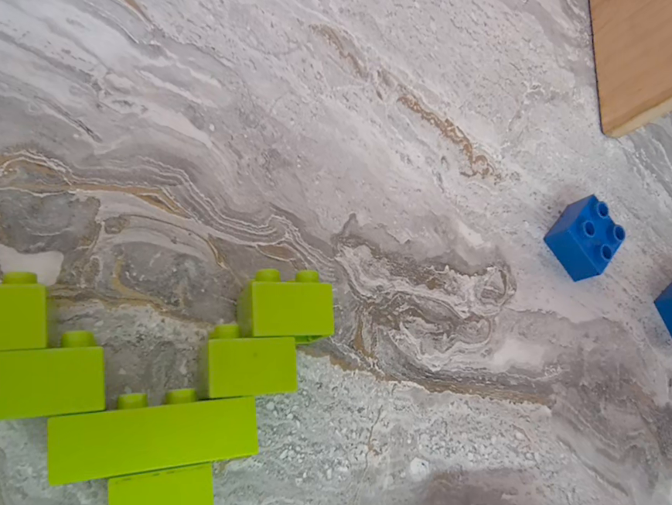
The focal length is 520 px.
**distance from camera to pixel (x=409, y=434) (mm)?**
237 mm

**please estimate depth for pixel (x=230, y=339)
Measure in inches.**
7.5 in

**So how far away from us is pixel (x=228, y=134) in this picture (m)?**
0.240 m

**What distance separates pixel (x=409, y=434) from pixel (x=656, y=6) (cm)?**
27.0 cm

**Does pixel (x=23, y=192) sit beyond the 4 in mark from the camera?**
yep

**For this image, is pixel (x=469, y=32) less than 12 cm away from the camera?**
nope

